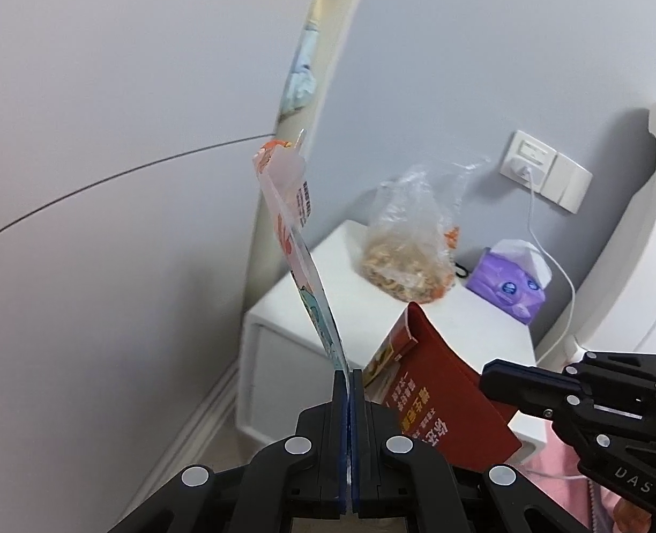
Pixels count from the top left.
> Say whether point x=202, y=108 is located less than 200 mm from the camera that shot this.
no
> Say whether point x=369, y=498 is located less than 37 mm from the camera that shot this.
no
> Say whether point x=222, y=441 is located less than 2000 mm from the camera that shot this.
yes
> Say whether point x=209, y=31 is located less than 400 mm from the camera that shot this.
yes
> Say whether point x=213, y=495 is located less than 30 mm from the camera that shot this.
no
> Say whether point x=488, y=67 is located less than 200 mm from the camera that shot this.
no
